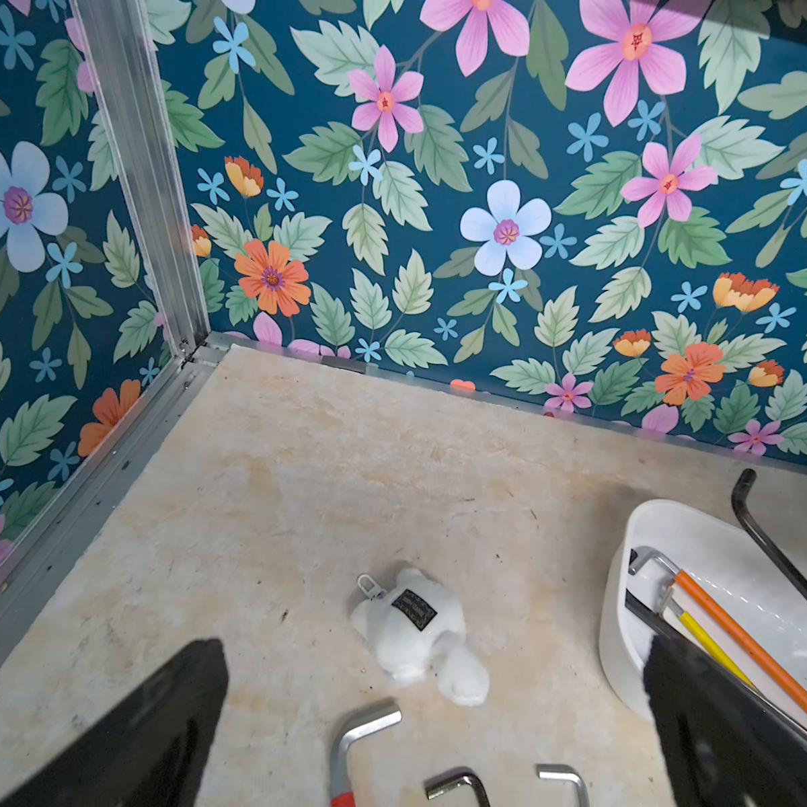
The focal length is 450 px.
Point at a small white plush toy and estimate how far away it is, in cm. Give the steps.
Position in the image: (409, 620)
Endpoints: (382, 666), (462, 610)
Size in the image = √((462 - 382)² + (666 - 610)²) = 98 px
True size ≈ 6.5 cm
Depth = focal length × true size / size in the image = 450 × 6.5 / 98 = 29.8 cm
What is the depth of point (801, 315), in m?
0.465
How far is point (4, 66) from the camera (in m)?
0.314
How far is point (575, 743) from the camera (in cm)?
31.8
